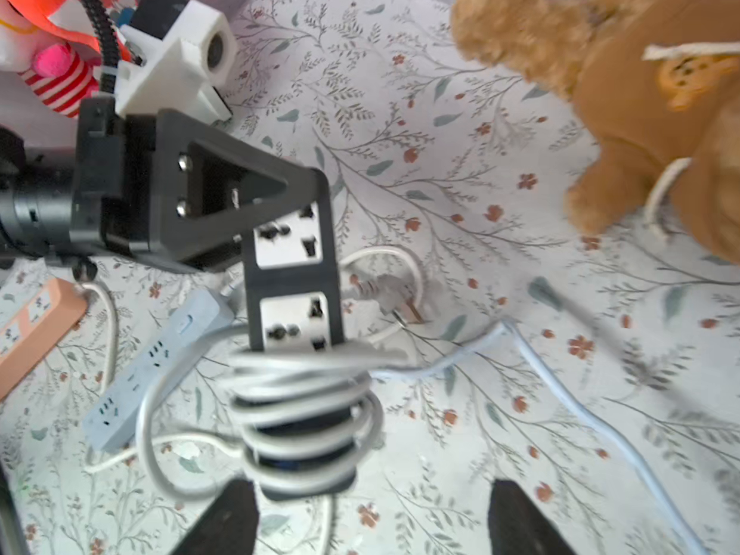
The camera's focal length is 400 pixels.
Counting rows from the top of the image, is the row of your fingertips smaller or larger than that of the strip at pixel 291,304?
larger
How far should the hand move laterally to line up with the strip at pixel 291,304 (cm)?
4.2 cm left
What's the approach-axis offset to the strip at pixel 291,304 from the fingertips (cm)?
11.2 cm
